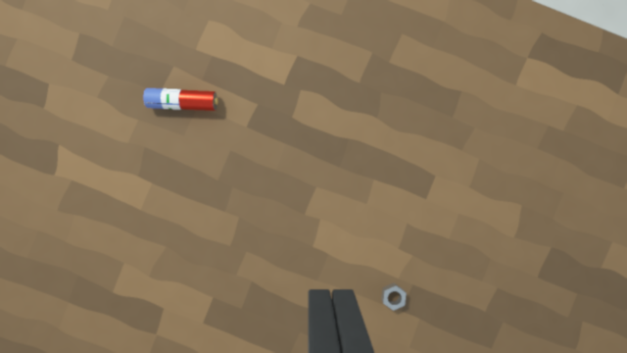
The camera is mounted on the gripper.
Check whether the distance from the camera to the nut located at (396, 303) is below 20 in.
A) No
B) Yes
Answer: B)
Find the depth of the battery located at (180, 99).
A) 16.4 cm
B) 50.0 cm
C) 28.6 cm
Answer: C)
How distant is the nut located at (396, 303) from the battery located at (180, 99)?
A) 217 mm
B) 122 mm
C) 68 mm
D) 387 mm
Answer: A)
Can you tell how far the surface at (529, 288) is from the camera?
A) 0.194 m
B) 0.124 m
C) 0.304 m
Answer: C)
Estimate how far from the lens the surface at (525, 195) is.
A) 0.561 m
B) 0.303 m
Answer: B)
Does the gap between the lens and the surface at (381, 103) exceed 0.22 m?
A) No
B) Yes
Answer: B)
